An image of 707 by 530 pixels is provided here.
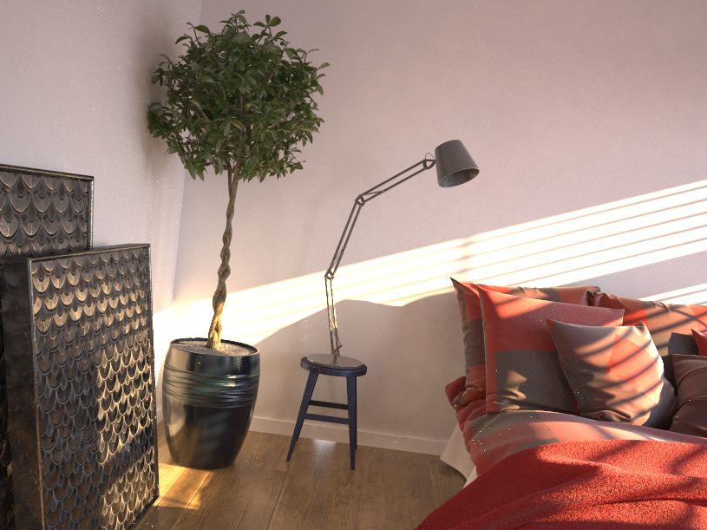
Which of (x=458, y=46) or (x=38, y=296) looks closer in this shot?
(x=38, y=296)

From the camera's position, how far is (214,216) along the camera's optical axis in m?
4.08

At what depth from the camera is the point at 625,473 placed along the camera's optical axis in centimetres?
213

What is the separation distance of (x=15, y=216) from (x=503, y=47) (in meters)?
2.69

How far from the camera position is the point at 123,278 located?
274 cm

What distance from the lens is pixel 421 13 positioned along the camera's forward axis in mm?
3970

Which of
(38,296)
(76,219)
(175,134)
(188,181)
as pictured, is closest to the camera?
(38,296)

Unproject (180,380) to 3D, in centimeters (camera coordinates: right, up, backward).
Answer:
(-76, -51, -336)

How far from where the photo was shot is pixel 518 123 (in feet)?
13.1

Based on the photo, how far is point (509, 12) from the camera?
3.95m

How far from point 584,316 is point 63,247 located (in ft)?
7.53

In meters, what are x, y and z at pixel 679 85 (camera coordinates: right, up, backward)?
(1.66, 0.91, -3.94)

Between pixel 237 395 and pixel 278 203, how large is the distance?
44.2 inches

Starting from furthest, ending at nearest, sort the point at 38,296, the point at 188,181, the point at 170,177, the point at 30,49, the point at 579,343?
the point at 188,181, the point at 170,177, the point at 579,343, the point at 30,49, the point at 38,296

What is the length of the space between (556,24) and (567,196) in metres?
0.86

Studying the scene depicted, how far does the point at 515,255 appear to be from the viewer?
4024mm

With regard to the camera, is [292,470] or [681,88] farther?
[681,88]

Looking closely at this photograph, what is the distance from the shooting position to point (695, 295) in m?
4.00

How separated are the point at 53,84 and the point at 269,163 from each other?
3.59 ft

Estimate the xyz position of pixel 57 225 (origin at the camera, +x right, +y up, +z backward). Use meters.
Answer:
(-0.89, 0.11, -2.35)

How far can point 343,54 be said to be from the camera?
4.00m

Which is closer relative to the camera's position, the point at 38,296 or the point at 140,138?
the point at 38,296

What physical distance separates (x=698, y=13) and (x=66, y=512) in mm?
3662
